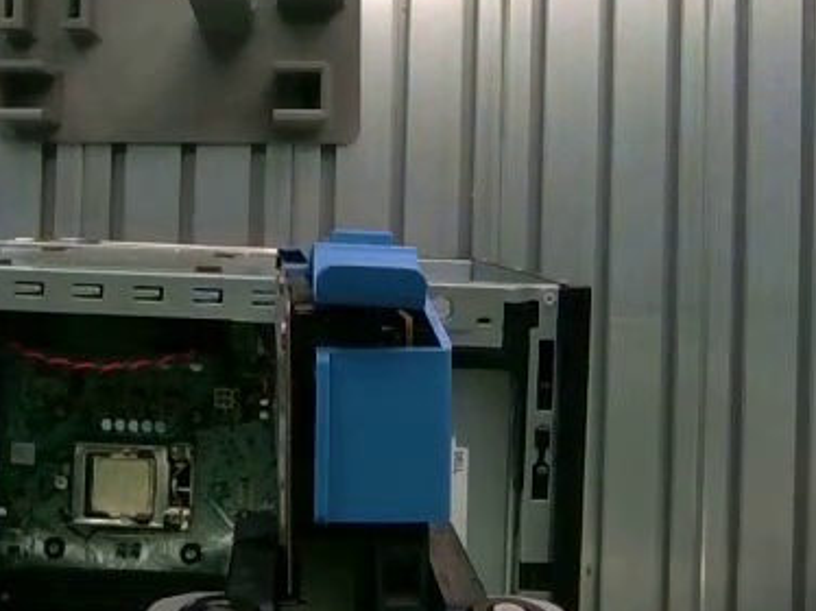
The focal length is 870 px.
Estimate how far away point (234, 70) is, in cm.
48.6
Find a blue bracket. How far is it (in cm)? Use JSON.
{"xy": [378, 396], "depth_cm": 12.3}
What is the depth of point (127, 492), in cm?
46.5
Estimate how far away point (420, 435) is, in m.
0.124
